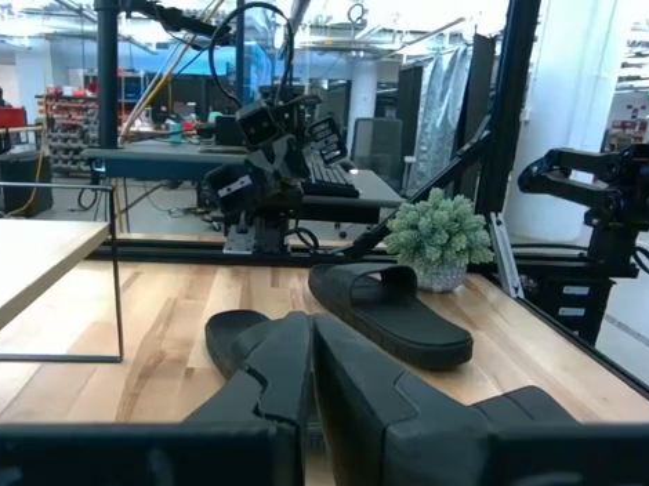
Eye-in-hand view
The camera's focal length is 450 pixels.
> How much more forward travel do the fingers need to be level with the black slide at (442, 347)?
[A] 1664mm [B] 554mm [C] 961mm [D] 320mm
D
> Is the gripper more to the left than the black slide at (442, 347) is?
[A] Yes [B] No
A
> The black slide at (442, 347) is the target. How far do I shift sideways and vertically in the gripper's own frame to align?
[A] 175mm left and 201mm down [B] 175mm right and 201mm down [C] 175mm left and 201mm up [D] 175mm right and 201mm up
B
